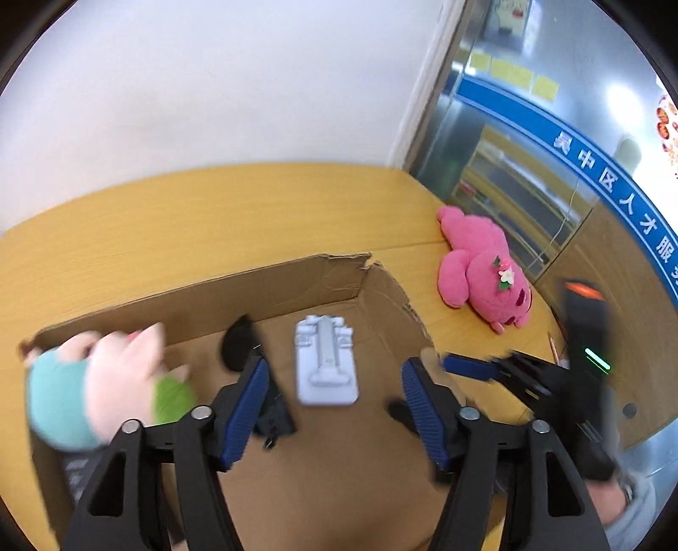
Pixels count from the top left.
Q1. What is the Euclidean distance between the spot at (x=320, y=393) and the spot at (x=171, y=357)? (Unit: centimeters) Digits only.
A1. 18

Q2. What is the Euclidean distance between the spot at (x=441, y=102) and the spot at (x=376, y=471)? (Unit: centimeters) Digits only.
A2. 97

Q3. What is the Euclidean distance between the spot at (x=284, y=164) and the spot at (x=150, y=478)? (Unit: centimeters) Digits only.
A3. 72

Q4. How far into the scene is the spot at (x=284, y=164), counting from the camera? (Unit: centimeters) Digits only.
A4. 64

Q5. Please identify which of the spot at (x=320, y=393) and the spot at (x=420, y=274) is nearest the camera.
A5. spot at (x=320, y=393)

